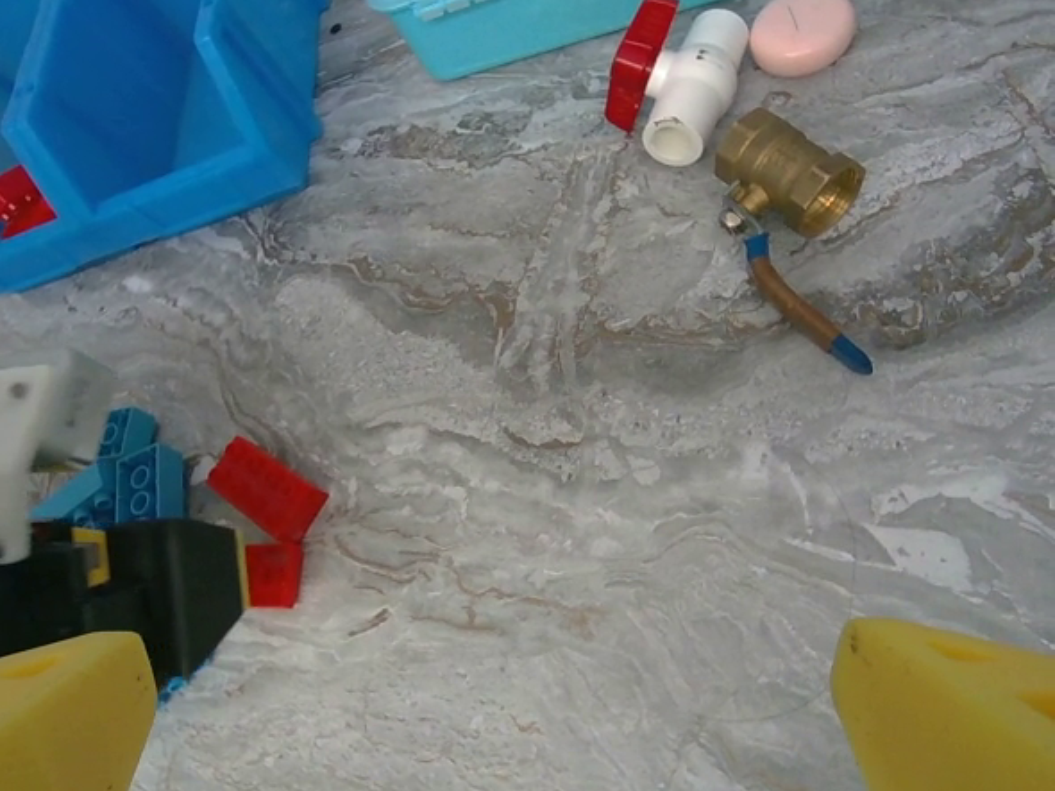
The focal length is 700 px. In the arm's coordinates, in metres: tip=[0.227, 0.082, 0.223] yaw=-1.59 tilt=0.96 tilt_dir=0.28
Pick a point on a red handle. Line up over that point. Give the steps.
Red handle: at (635, 58)
Spot straight below the gripper: (704, 705)
Offset right in the image ≈ 0.017 m, after correcting for the viewing angle (in raw pixels, the point is left of the landing spot)
Offset up in the image ≈ 0.295 m
Image right, in the arm's axes = (cos(yaw), sin(yaw)) = (cos(-1.59), sin(-1.59)) = (-0.019, -1.000)
Image up, in the arm's axes = (-sin(yaw), cos(yaw)) = (1.000, -0.019)
Move = offset right × image right + offset up × image up = 0.017 × (-0.019, -1.000) + 0.295 × (1.000, -0.019) = (0.295, -0.023) m
Goal = tip + move = (0.227, 0.082) + (0.295, -0.023) = (0.522, 0.059) m
Length of the move = √(0.295² + (-0.023)²) = 0.296 m
Lined up before the move (within 0.02 m)? 0.296 ≥ 0.02, so no
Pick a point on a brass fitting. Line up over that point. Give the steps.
Brass fitting: at (771, 165)
Spot straight below the gripper: (704, 705)
Offset right in the image ≈ 0.066 m
Offset up in the image ≈ 0.216 m
Image right, in the arm's axes = (cos(yaw), sin(yaw)) = (cos(-1.59), sin(-1.59)) = (-0.019, -1.000)
Image up, in the arm's axes = (-sin(yaw), cos(yaw)) = (1.000, -0.019)
Move = offset right × image right + offset up × image up = 0.066 × (-0.019, -1.000) + 0.216 × (1.000, -0.019) = (0.215, -0.070) m
Goal = tip + move = (0.227, 0.082) + (0.215, -0.070) = (0.442, 0.012) m
Length of the move = √(0.215² + (-0.070)²) = 0.226 m
Lined up before the move (within 0.02 m)? 0.226 ≥ 0.02, so no
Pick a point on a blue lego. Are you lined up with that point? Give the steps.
Blue lego: at (151, 475)
Spot straight below the gripper: (704, 705)
Offset right in the image ≈ -0.284 m
Offset up in the image ≈ 0.128 m
Image right, in the arm's axes = (cos(yaw), sin(yaw)) = (cos(-1.59), sin(-1.59)) = (-0.019, -1.000)
Image up, in the arm's axes = (-sin(yaw), cos(yaw)) = (1.000, -0.019)
Move = offset right × image right + offset up × image up = -0.284 × (-0.019, -1.000) + 0.128 × (1.000, -0.019) = (0.133, 0.282) m
Goal = tip + move = (0.227, 0.082) + (0.133, 0.282) = (0.360, 0.364) m
Length of the move = √(0.133² + 0.282²) = 0.312 m
Lined up (within 0.02 m)? 0.312 ≥ 0.02, so no
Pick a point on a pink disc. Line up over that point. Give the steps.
Pink disc: at (807, 27)
Spot straight below the gripper: (704, 705)
Offset right in the image ≈ 0.099 m
Offset up in the image ≈ 0.304 m
Image right, in the arm's axes = (cos(yaw), sin(yaw)) = (cos(-1.59), sin(-1.59)) = (-0.019, -1.000)
Image up, in the arm's axes = (-sin(yaw), cos(yaw)) = (1.000, -0.019)
Move = offset right × image right + offset up × image up = 0.099 × (-0.019, -1.000) + 0.304 × (1.000, -0.019) = (0.302, -0.105) m
Goal = tip + move = (0.227, 0.082) + (0.302, -0.105) = (0.529, -0.023) m
Length of the move = √(0.302² + (-0.105)²) = 0.320 m
Lined up before the move (within 0.02 m)? 0.320 ≥ 0.02, so no
